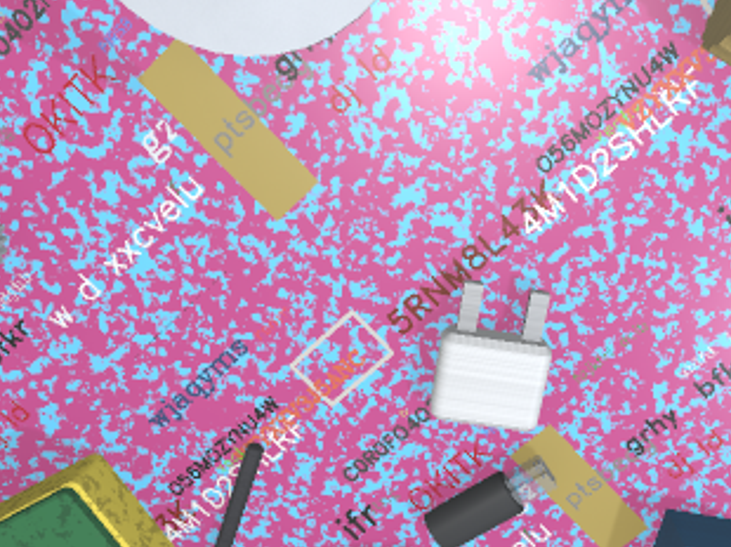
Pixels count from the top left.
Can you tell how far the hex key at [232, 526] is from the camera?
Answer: 0.292 metres
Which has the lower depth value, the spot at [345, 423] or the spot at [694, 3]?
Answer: the spot at [694, 3]
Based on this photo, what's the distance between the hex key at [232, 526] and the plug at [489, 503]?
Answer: 0.095 metres
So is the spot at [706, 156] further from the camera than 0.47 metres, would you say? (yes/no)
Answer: no
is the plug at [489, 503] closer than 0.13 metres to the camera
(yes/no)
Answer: no
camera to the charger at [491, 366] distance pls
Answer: 0.257 metres
